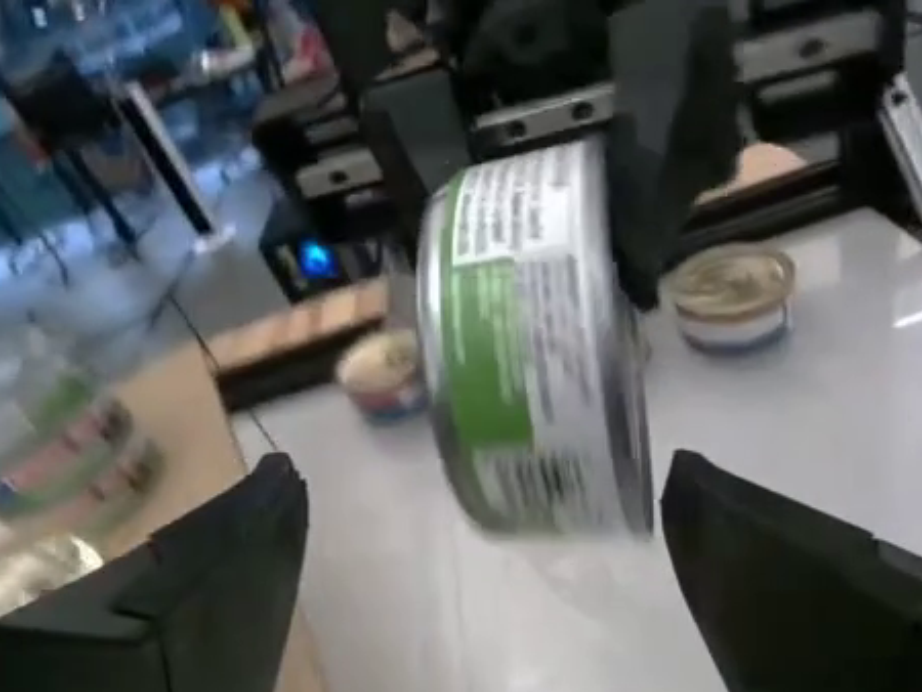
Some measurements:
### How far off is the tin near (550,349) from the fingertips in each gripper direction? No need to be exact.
Should be 0.01 m right, 0.02 m up and 0.02 m forward.

